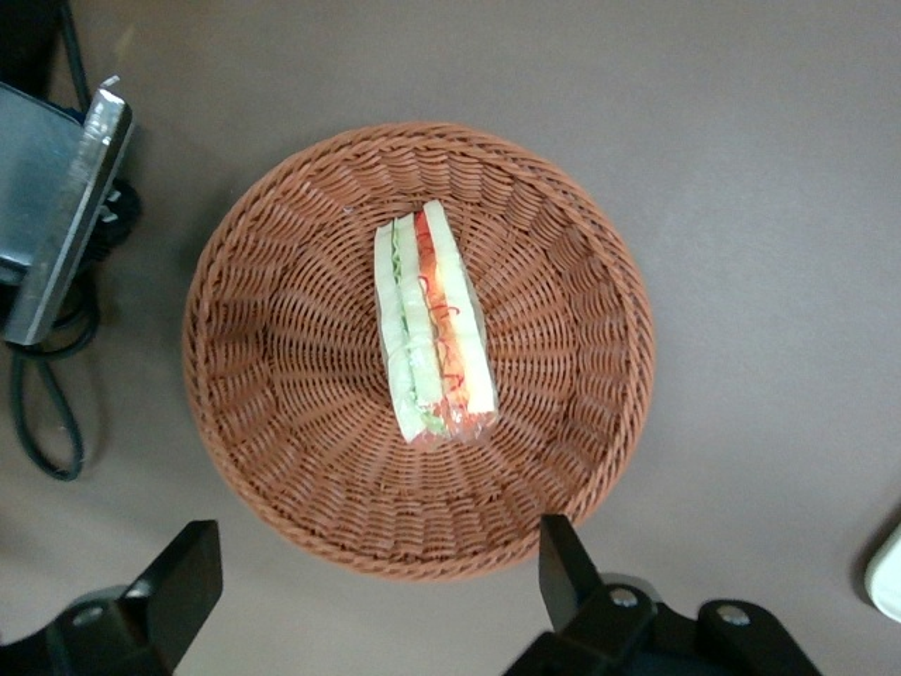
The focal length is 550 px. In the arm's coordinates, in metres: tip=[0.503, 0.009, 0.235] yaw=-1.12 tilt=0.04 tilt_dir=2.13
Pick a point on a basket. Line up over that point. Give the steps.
Basket: pixel (286, 379)
Where the gripper would land: (435, 418)
Offset right in the image ≈ -0.112 m
Offset up in the image ≈ -0.009 m (as if seen from straight overhead; perspective puts the point's pixel above the landing spot)
Image right, in the arm's axes = (cos(yaw), sin(yaw)) = (cos(-1.12), sin(-1.12)) = (0.436, -0.900)
Image up, in the arm's axes = (-sin(yaw), cos(yaw)) = (0.900, 0.436)
Move = offset right · image right + offset up · image up = -0.112 · (0.436, -0.900) + (-0.009) · (0.900, 0.436) = (-0.057, 0.097) m
New position = tip + move = (0.503, 0.009) + (-0.057, 0.097) = (0.446, 0.106) m
Distance to move = √((-0.057)² + 0.097²) = 0.113 m
Lined up before moving (within 0.02 m)? 0.113 ≥ 0.02, so no
